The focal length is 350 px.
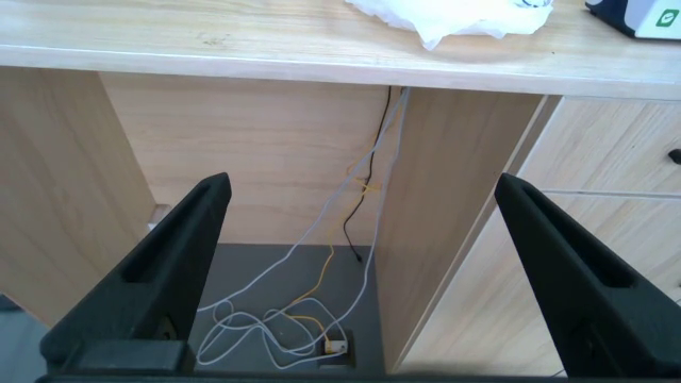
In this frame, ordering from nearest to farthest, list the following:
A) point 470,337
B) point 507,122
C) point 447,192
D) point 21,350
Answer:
1. point 507,122
2. point 447,192
3. point 470,337
4. point 21,350

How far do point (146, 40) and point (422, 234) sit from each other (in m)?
0.622

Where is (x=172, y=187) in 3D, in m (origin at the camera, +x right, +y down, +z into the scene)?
(-0.543, -0.034, 1.164)

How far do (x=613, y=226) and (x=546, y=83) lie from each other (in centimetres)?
27.7

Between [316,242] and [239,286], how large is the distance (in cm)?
32.0

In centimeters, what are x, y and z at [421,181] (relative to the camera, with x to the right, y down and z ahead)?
(18.4, -3.8, 80.3)

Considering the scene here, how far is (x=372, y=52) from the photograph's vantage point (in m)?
0.360

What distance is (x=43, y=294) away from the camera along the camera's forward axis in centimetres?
73.2

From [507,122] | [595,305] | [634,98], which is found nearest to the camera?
[595,305]

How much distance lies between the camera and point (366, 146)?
1.045m

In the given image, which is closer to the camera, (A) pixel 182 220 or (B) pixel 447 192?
(A) pixel 182 220

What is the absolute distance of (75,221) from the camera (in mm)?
814

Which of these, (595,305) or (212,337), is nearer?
(595,305)

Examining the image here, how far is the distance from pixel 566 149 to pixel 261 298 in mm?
1062

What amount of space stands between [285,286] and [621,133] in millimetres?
1083

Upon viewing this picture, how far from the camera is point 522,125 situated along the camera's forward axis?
0.426m

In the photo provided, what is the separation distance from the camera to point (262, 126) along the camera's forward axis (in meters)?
0.995

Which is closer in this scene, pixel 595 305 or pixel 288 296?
pixel 595 305

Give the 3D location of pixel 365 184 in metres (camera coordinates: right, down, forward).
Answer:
(0.082, -0.044, 1.149)

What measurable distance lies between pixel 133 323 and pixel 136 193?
1.148 metres

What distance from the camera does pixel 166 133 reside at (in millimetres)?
1010

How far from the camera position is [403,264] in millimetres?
935

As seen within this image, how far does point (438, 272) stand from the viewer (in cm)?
68.4
